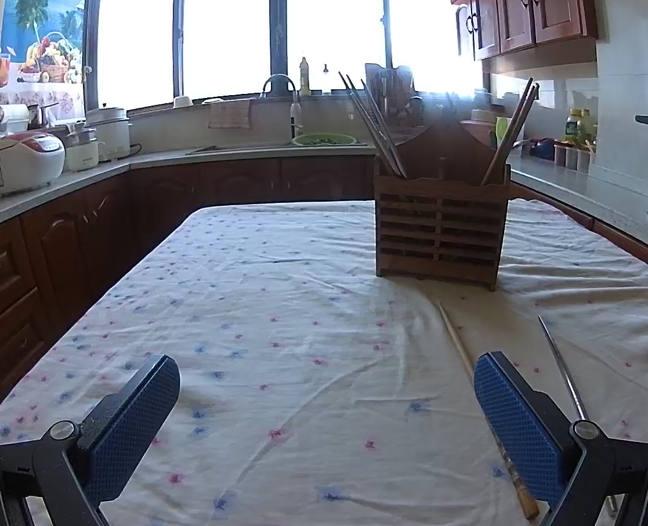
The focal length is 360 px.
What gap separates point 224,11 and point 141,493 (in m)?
2.357

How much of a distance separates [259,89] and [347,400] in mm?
2089

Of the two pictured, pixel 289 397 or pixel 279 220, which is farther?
pixel 279 220

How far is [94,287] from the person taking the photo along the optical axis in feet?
3.766

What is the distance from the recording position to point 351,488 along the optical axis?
160 mm

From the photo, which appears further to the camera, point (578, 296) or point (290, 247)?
point (290, 247)

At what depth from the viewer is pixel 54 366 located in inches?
9.24

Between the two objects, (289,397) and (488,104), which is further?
(488,104)

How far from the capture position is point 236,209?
68.3 centimetres

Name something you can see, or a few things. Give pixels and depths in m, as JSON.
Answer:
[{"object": "rice cooker", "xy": [25, 159], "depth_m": 0.835}]

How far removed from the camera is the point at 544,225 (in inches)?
22.29

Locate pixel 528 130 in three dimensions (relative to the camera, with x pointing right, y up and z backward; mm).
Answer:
(1056, 676, -1535)

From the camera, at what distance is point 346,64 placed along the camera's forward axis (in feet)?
6.154

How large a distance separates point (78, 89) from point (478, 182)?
2426 millimetres

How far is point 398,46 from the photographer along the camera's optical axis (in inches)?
72.48

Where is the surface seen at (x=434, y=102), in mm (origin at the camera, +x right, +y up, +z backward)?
(567, 820, -1646)

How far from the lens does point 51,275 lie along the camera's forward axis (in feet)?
2.954

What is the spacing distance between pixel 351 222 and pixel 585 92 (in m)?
1.254
